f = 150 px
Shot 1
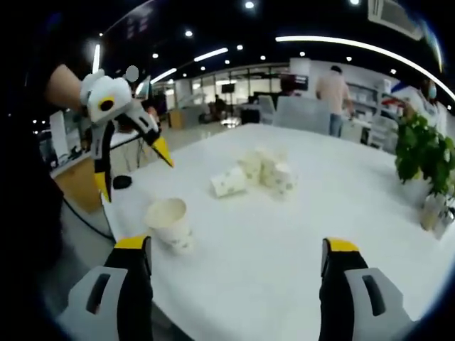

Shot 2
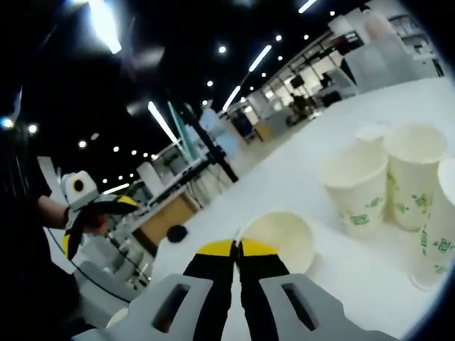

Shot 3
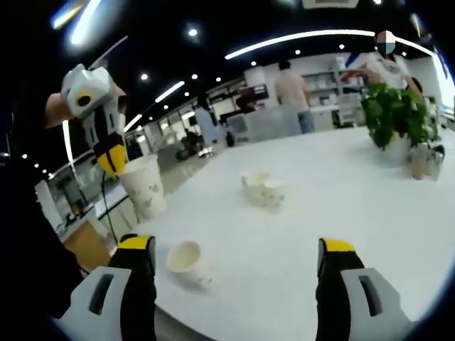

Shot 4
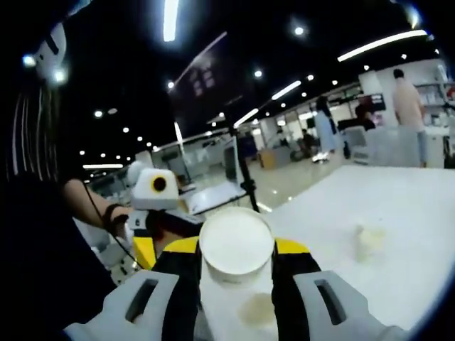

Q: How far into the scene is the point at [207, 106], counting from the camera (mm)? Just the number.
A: 648
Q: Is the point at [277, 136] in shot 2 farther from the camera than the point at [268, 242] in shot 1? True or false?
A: true
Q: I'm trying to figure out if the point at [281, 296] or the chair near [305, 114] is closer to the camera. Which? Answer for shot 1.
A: point at [281, 296]
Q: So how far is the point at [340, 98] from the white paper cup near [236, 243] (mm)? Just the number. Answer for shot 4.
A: 5723
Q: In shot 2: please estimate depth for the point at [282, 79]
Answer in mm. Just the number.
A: 4735
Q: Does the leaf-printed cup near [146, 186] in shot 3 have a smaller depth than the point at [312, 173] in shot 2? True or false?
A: true
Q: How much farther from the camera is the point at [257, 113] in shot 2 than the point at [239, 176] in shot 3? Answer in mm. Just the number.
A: 4599
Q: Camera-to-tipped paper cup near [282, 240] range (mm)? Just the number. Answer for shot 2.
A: 111
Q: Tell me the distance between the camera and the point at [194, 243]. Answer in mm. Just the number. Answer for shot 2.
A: 331
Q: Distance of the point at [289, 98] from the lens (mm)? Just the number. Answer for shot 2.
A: 4846
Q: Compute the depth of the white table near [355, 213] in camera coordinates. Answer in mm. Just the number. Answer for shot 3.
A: 267
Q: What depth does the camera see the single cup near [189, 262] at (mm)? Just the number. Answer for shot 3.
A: 220
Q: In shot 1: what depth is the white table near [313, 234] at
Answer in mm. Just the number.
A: 254
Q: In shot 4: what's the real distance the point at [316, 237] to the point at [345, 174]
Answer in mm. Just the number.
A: 660
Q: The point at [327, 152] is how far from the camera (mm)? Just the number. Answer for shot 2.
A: 326
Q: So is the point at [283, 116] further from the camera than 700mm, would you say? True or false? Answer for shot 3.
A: true
